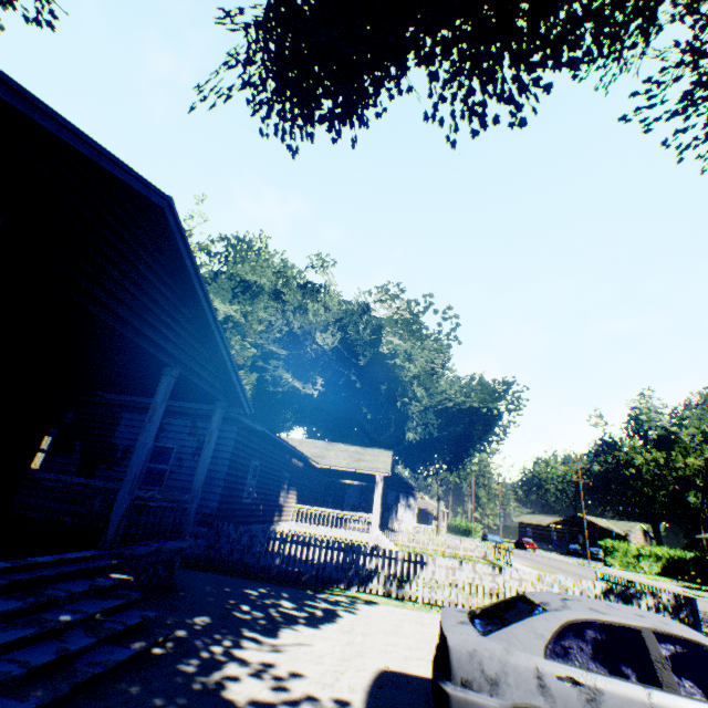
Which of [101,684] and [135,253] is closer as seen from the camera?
[101,684]

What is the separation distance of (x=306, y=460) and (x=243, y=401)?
12195 millimetres

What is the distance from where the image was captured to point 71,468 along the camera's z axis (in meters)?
13.0

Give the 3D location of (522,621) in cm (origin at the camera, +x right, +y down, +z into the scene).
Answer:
(192, 305, 404)

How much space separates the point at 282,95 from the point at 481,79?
208 inches

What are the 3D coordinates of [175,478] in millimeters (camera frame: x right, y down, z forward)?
(-6301, 4389, 12484)

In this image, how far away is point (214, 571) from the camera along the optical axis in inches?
423

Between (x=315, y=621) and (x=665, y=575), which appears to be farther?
(x=665, y=575)

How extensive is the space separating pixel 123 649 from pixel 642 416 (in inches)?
3706

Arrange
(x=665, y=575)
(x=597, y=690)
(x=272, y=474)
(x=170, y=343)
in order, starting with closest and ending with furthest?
(x=597, y=690) → (x=170, y=343) → (x=272, y=474) → (x=665, y=575)

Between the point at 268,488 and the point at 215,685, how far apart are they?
12645 millimetres

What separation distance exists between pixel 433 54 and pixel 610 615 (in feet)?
34.9

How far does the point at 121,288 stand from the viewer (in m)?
5.92

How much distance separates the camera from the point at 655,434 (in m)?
78.0

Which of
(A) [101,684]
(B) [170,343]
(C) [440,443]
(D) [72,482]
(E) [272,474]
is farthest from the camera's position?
(C) [440,443]

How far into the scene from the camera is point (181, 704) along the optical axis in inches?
160

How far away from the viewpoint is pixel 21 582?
450cm

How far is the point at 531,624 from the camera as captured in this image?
3.98 m

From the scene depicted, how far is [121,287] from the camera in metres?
5.92

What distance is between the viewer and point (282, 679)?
4.93 metres

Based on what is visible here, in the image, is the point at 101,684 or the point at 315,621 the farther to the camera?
the point at 315,621

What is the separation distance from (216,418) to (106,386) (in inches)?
132

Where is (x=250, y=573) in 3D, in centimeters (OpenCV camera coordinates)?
(-326, 692, 1116)
